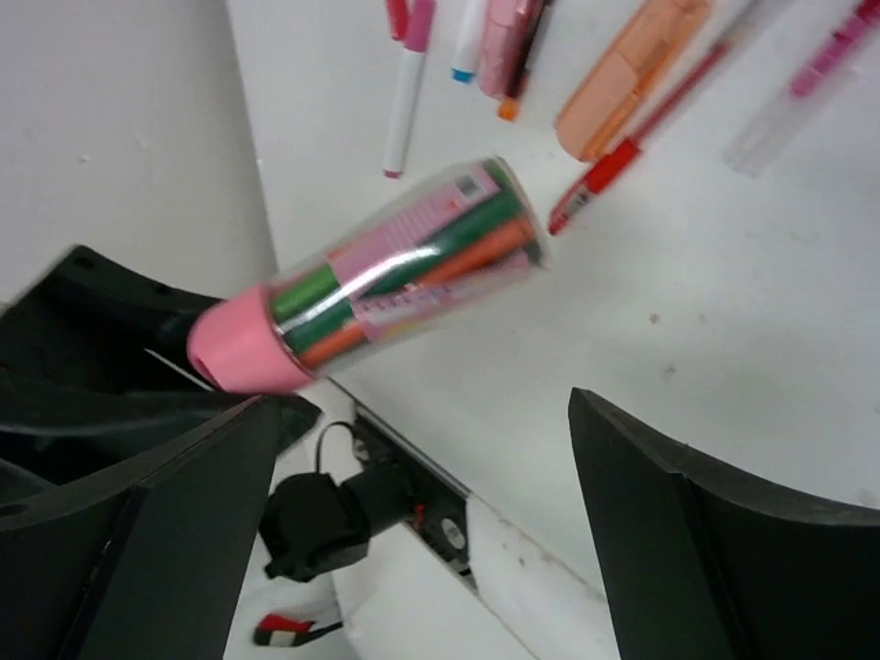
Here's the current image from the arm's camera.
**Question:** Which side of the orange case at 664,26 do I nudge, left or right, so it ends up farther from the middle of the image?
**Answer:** Left.

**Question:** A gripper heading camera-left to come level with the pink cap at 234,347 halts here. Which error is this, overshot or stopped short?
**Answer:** Stopped short.

